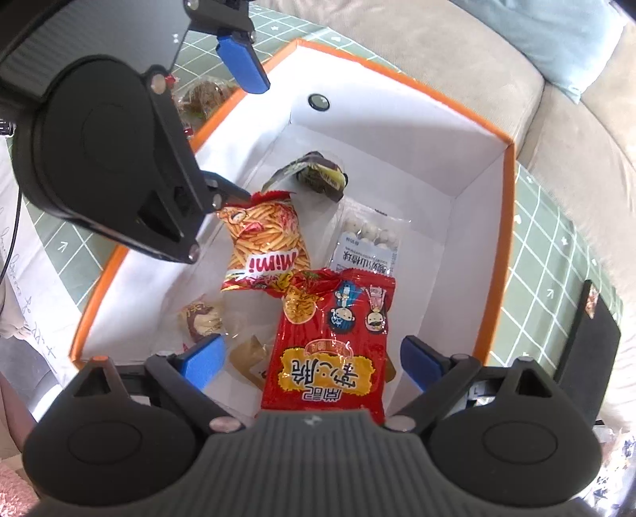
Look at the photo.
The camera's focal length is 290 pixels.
What's the range from the camera to point (131, 314), in inches? Round it.

7 inches

Which one is closer to the lens, point (363, 348) or point (276, 142), in this image?

point (363, 348)

Point (91, 354) and point (544, 141): how much farther off is the second one, in inches? Round it.

10 inches

I want to know how far point (541, 267) is from the camera. (in inches) Round it.

12 inches

What is the distance between the camera and point (208, 123), in inches? Round it.

6 inches

If I drew a straight line from point (544, 141) to point (276, 142), how long would it be, in inches? Round it.

19 inches

